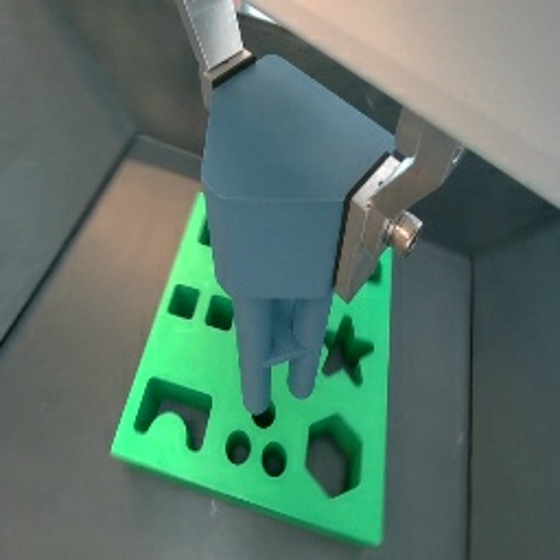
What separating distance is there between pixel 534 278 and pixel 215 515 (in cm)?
38.6

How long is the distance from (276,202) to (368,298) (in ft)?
0.888

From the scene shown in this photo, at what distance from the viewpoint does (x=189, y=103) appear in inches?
18.17

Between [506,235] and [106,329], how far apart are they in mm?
484

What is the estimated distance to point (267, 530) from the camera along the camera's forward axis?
1.022 feet

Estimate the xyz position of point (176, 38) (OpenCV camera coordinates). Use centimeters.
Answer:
(-12.1, -22.5, 42.1)

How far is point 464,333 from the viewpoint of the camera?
0.406 metres

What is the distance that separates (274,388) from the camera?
0.315 m

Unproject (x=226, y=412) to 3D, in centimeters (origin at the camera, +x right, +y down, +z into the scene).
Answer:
(-4.2, 8.9, 30.4)

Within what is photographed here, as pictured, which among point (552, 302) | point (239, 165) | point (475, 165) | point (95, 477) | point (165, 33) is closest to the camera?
point (239, 165)

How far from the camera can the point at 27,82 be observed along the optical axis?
1.355 feet

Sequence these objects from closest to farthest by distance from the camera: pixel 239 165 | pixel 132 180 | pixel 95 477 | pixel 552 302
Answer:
pixel 239 165 < pixel 95 477 < pixel 552 302 < pixel 132 180

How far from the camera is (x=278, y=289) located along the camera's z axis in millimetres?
140

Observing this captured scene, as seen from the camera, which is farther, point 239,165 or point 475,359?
point 475,359

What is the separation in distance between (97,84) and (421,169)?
506 millimetres

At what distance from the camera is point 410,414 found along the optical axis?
0.362 m

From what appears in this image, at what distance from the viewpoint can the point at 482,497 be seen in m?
0.320

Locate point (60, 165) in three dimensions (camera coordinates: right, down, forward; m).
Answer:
(-0.269, -0.109, 0.426)

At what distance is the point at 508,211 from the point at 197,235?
14.35 inches

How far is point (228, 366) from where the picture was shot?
0.321 m

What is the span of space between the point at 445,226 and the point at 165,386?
367 mm

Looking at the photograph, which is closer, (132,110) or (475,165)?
(475,165)

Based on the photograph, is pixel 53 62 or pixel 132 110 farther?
pixel 132 110
